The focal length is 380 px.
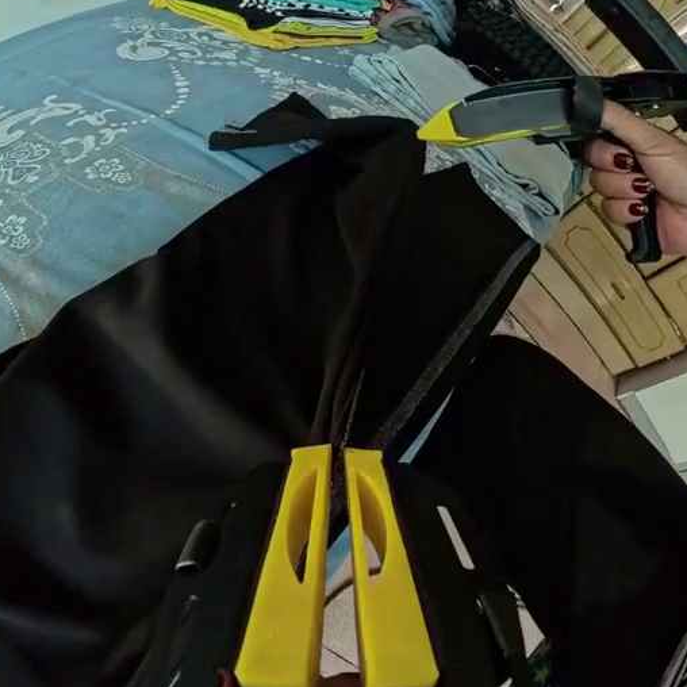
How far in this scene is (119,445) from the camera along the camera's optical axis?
21.5 cm

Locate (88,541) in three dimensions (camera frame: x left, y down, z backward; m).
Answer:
(0.156, 0.107, -0.176)

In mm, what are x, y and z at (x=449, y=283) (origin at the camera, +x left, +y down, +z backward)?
(-115, -70, -419)

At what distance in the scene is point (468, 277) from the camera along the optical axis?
0.437m

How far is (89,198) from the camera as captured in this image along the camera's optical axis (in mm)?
328

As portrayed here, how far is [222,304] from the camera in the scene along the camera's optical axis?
27.8cm

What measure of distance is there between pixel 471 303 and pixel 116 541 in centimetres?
39.5

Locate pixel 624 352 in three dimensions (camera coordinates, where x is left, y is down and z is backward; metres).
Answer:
(-1.285, -0.050, -1.515)

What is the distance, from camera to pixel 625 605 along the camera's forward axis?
21.7cm

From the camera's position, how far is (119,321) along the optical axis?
0.246 m

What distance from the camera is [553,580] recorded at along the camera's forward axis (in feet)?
0.893

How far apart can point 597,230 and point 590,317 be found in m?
0.408

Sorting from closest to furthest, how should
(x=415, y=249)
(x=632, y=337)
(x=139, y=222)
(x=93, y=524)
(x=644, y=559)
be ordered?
1. (x=93, y=524)
2. (x=644, y=559)
3. (x=139, y=222)
4. (x=415, y=249)
5. (x=632, y=337)

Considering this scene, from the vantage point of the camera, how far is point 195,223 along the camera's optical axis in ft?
1.002

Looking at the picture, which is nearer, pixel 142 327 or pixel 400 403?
pixel 142 327

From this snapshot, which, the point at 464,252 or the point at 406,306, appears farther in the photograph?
the point at 464,252

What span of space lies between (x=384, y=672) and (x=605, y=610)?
1.072 feet

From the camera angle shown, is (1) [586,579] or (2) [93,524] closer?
(2) [93,524]

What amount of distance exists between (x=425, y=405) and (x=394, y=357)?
0.162 ft

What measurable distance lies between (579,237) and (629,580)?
150.0cm

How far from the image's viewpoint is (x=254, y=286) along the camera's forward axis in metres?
0.295

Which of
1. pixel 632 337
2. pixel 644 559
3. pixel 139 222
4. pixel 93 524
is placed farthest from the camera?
pixel 632 337

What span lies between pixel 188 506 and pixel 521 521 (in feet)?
0.965
